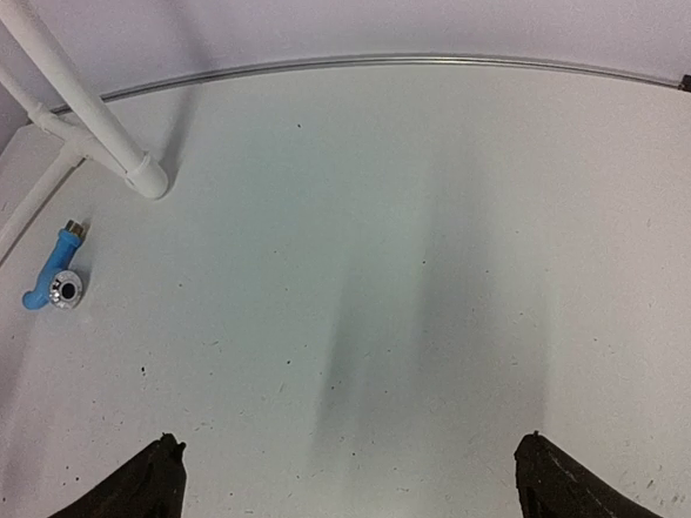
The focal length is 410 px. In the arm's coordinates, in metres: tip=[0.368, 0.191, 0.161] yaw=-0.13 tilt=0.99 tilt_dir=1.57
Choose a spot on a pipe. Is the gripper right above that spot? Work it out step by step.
Pipe: at (147, 177)
Spot straight below the gripper: (399, 468)
Error right in the picture ~ -0.223 m
Error up in the picture ~ 0.246 m
Picture right, in the arm's axes = (cos(yaw), sin(yaw)) = (cos(-0.13), sin(-0.13)) = (0.992, -0.130)
Picture up, in the arm's axes = (-sin(yaw), cos(yaw)) = (0.130, 0.992)
Move = error right * picture right + error up * picture up = -0.223 * (0.992, -0.130) + 0.246 * (0.130, 0.992) = (-0.189, 0.273) m
New position = tip + move = (0.368, 0.191) + (-0.189, 0.273) = (0.179, 0.464) m
Length of the move = sqrt((-0.189)**2 + 0.273**2) = 0.332 m
Lined up (within 0.02 m)? 0.332 >= 0.02, so no
